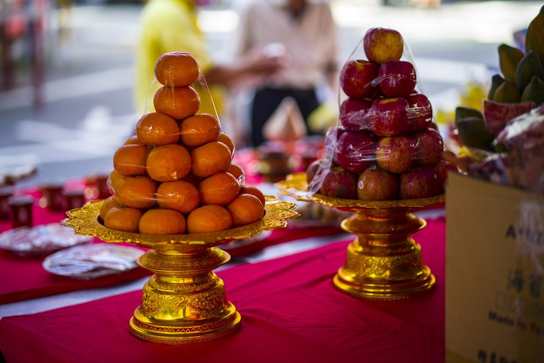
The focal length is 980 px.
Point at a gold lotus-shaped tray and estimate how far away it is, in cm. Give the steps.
Position in the image: (107, 234)
Edge pixels: (65, 225), (298, 215)
Size in pixels = sqrt((298 - 65)^2 + (225 - 215)^2) = 233 px
True size ≈ 33.0 cm
Distance from the camera = focal length * true size / size in pixels = 980 * 33.0 / 233 = 138.8 cm
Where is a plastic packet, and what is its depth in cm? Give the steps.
Position in the image: (179, 163)
Edge pixels: (177, 233), (180, 52)
Size in pixels = sqrt((180 - 177)^2 + (233 - 52)^2) = 181 px
True size ≈ 25.6 cm
Distance from the camera = focal length * true size / size in pixels = 980 * 25.6 / 181 = 138.6 cm
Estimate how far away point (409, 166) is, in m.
1.51
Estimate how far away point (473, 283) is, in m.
1.20
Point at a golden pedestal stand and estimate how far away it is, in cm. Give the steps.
Position in the image: (181, 276)
Edge pixels: (62, 222), (284, 227)
Size in pixels = sqrt((284 - 62)^2 + (227 - 222)^2) = 222 px
True size ≈ 31.6 cm
Distance from the camera = focal length * true size / size in pixels = 980 * 31.6 / 222 = 139.5 cm
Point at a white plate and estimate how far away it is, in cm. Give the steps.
Position in the image: (92, 260)
Edge pixels: (42, 265), (142, 253)
Size in pixels = sqrt((142 - 42)^2 + (265 - 253)^2) = 101 px
True size ≈ 17.4 cm
Distance from the camera = focal length * true size / size in pixels = 980 * 17.4 / 101 = 168.8 cm
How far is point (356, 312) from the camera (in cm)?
148.3
